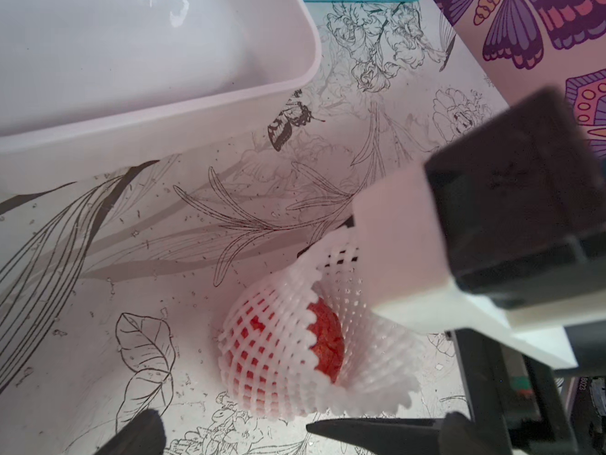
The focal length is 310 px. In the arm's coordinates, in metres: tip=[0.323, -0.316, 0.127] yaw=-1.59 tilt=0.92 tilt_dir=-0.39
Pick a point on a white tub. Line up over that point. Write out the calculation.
White tub: at (41, 86)
Spot straight below the gripper: (226, 405)
Error right in the picture ≈ -0.132 m
Error up in the picture ≈ 0.176 m
Picture right, in the arm's axes = (cos(yaw), sin(yaw)) = (cos(-1.59), sin(-1.59)) = (-0.019, -1.000)
Picture up, in the arm's axes = (-sin(yaw), cos(yaw)) = (1.000, -0.019)
Move = error right × picture right + error up × picture up = -0.132 × (-0.019, -1.000) + 0.176 × (1.000, -0.019) = (0.179, 0.129) m
Goal = tip + move = (0.323, -0.316) + (0.179, 0.129) = (0.502, -0.187) m
Distance to move = √(0.179² + 0.129²) = 0.221 m
Lined up before moving (within 0.02 m)? 0.221 ≥ 0.02, so no
